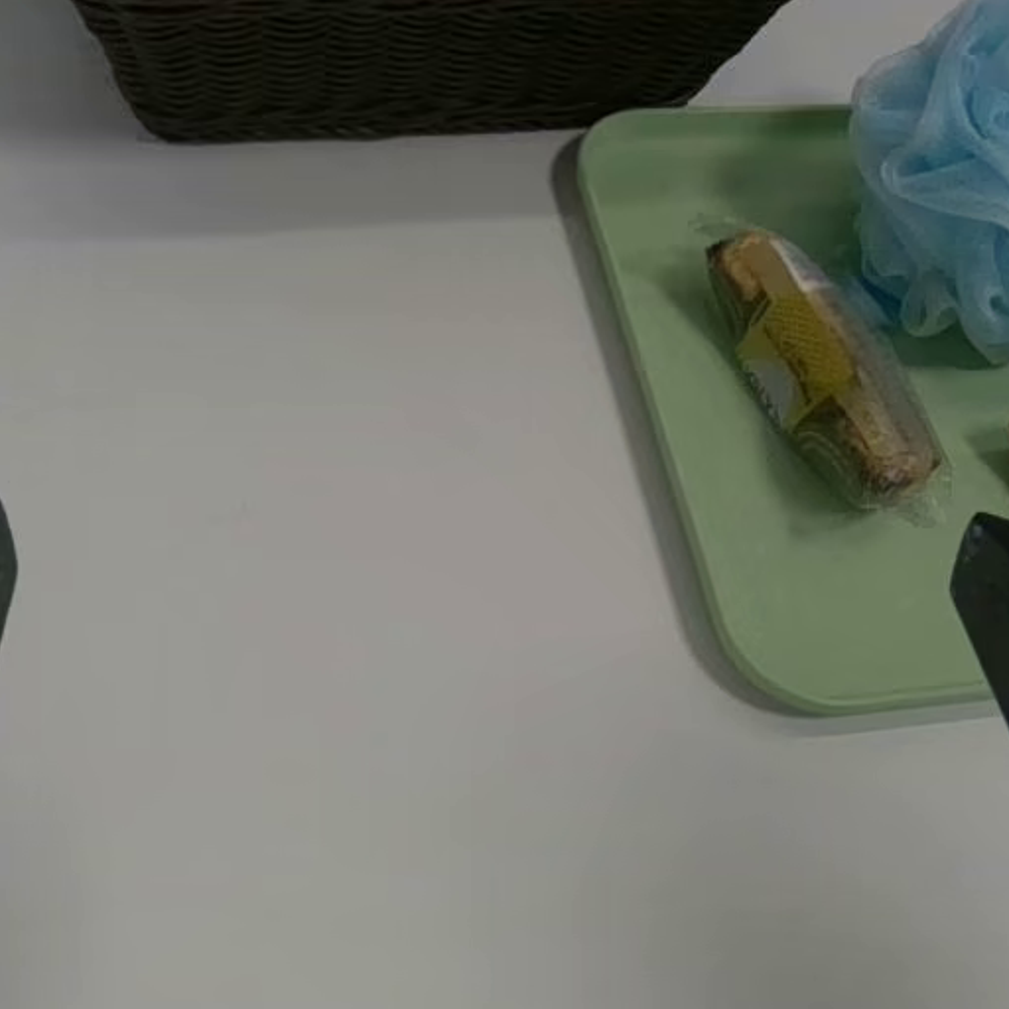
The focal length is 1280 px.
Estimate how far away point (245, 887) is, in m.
0.356
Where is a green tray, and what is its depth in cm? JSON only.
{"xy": [862, 663], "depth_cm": 40.8}
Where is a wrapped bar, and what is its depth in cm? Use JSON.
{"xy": [824, 367], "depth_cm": 42.8}
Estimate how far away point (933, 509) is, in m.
0.442
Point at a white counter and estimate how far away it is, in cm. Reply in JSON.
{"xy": [389, 929], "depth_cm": 35.4}
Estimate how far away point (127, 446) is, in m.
0.428
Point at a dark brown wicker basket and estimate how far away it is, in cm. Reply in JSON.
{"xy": [408, 44], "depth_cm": 45.6}
